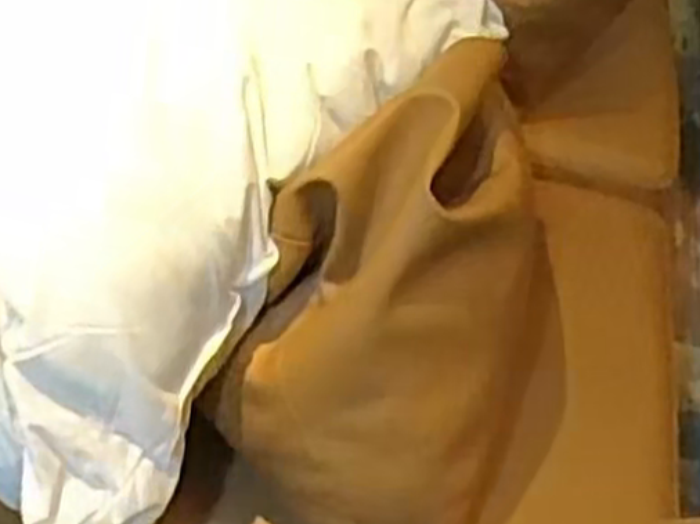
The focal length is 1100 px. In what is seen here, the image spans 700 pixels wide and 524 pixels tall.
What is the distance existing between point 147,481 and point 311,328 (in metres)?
0.163

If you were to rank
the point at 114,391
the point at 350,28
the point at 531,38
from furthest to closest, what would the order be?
the point at 531,38, the point at 350,28, the point at 114,391

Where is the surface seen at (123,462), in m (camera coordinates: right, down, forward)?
(-0.164, 0.144, 0.810)

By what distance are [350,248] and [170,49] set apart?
288mm

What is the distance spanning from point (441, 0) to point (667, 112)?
58.2 centimetres

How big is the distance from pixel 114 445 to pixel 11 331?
112 millimetres

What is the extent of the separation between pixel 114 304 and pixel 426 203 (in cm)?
23.2

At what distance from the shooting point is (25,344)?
0.768m

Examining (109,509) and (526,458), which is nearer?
(109,509)

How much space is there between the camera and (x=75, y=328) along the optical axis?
769 millimetres

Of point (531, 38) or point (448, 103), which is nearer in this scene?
point (448, 103)

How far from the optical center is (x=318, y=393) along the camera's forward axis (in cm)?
83.7

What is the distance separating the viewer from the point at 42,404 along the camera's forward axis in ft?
2.567

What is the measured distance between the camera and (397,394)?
32.82 inches

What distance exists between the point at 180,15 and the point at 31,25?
134mm

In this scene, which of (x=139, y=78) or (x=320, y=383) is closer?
(x=320, y=383)

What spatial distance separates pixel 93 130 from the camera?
1018 millimetres

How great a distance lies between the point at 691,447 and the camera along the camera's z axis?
1.649 m

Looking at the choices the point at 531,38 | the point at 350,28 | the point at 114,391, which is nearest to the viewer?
the point at 114,391

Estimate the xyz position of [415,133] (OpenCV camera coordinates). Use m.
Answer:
(0.051, -0.100, 0.845)

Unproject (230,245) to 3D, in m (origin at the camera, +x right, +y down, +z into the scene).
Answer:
(-0.090, -0.013, 0.827)

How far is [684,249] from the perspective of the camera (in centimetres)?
192.8

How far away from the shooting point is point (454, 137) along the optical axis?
0.829 metres
